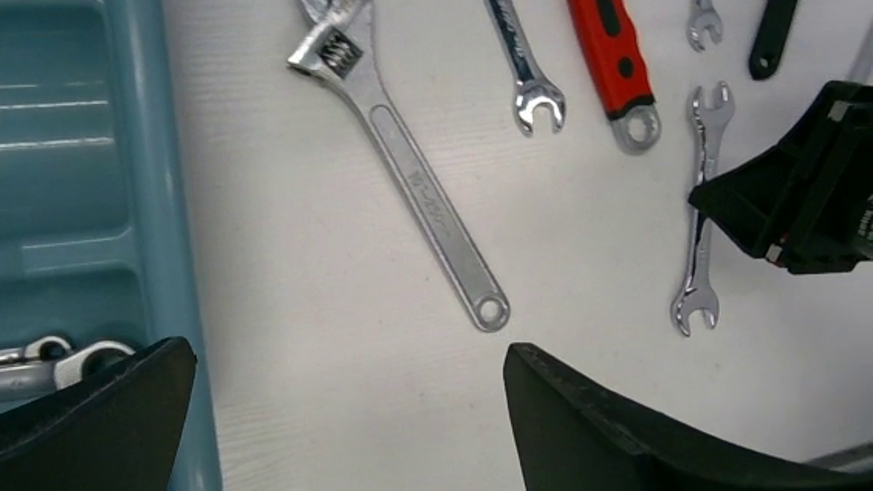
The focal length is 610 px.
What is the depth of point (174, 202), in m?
0.250
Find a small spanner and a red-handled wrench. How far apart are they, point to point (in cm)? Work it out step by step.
Small spanner: at (709, 120), depth ≈ 41.3 cm
Red-handled wrench: at (605, 33), depth ≈ 37.3 cm
Difference in the image plane ≈ 9.7 cm
Depth difference = 41.3 - 37.3 = 4.0 cm
Distance = √(difference in the image plane² + depth difference²) = √(9.7² + 4.0²) = 10.5 cm
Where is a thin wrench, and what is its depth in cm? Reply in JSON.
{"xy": [534, 89], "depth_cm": 37.8}
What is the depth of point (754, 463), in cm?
7.3
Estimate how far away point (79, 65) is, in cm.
30.3
